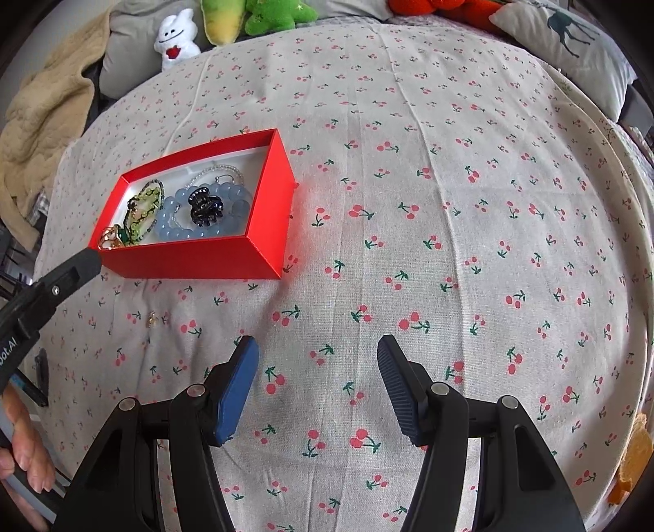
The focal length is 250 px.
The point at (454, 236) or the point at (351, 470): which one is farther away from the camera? The point at (454, 236)
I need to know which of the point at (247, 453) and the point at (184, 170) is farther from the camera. The point at (184, 170)
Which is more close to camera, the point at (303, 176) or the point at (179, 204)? The point at (179, 204)
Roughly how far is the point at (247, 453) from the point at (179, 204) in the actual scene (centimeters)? Approx. 18.1 centimetres
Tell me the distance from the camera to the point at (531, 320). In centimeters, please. Approx. 12.3 centimetres
